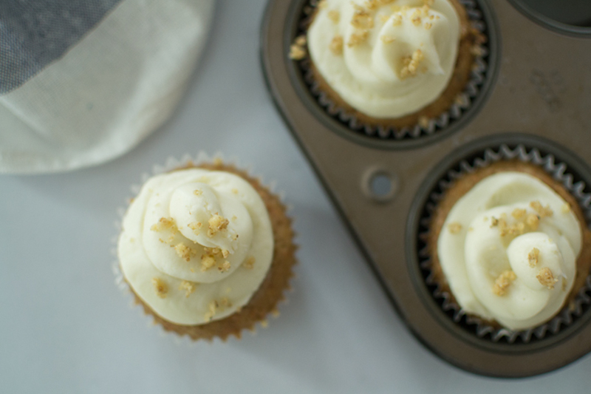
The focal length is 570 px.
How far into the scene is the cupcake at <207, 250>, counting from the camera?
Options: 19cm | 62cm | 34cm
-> 19cm
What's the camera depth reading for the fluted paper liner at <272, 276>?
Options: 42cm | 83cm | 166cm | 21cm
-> 21cm
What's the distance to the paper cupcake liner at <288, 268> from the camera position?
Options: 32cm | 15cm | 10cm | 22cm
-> 22cm
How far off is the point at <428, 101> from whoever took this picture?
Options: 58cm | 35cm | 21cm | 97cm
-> 21cm
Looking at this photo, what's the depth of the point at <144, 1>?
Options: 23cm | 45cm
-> 23cm
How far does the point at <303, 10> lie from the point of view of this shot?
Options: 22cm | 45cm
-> 22cm
